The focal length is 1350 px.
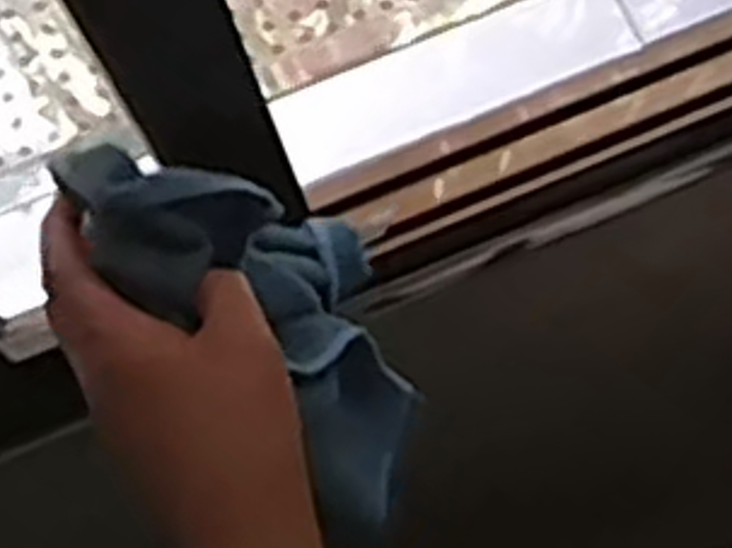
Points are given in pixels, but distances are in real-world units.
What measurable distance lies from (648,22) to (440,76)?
0.130 metres

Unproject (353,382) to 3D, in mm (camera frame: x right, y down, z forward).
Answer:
(-5, 46, 575)

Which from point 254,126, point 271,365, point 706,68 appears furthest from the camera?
point 706,68

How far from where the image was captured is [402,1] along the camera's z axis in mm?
823

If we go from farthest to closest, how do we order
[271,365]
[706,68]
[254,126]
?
1. [706,68]
2. [254,126]
3. [271,365]

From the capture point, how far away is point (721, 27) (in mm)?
789

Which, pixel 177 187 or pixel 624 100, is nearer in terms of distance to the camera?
pixel 177 187

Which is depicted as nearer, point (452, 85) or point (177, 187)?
point (177, 187)

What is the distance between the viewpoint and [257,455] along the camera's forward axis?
1.440ft

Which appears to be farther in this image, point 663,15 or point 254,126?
point 663,15

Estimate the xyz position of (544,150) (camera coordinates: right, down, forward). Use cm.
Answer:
(10.9, -7.5, 81.8)

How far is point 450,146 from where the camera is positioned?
0.811m

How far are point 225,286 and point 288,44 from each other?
0.367 metres

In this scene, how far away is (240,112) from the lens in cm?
54.2

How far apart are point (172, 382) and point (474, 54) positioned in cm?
43.3

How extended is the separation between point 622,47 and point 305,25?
0.631 feet

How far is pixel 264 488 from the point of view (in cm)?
43.7

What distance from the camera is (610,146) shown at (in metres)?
0.817

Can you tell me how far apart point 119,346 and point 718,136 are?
0.475 metres

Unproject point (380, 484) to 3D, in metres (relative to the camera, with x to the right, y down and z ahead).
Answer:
(0.007, 0.091, 0.595)

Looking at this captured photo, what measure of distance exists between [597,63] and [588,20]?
0.090 feet

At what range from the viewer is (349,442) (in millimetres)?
581

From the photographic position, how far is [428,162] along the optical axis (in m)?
0.804
